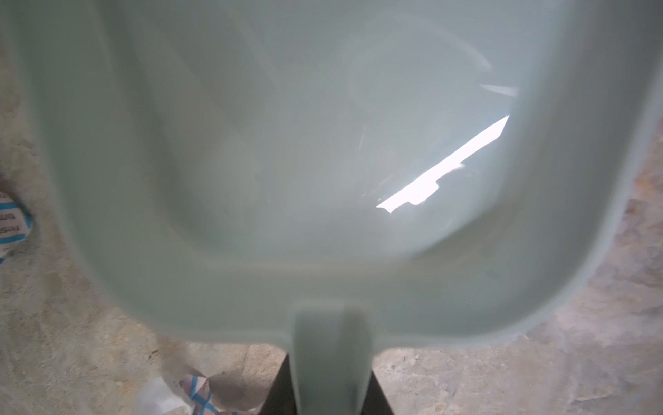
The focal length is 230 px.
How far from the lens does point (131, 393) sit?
149 mm

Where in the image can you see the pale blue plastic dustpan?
(287, 162)

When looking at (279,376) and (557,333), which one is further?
(557,333)

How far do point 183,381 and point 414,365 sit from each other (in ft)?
0.451

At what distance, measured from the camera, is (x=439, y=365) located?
0.125 meters

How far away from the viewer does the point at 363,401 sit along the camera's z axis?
0.206 feet

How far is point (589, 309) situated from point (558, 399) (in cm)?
5.4

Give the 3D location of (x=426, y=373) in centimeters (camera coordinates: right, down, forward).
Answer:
(5.8, 7.9, 12.8)

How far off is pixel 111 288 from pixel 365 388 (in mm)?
139

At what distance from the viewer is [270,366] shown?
13.3 cm

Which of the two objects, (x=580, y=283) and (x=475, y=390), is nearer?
(x=580, y=283)

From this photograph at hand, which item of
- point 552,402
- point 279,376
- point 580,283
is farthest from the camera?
point 552,402

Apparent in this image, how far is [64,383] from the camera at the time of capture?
0.495 feet

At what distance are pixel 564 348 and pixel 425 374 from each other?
0.069 m

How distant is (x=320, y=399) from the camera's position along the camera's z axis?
0.072 meters

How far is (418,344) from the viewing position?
0.114 meters

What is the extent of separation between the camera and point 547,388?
125mm

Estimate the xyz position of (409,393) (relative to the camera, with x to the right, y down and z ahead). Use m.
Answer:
(0.051, 0.093, 0.132)
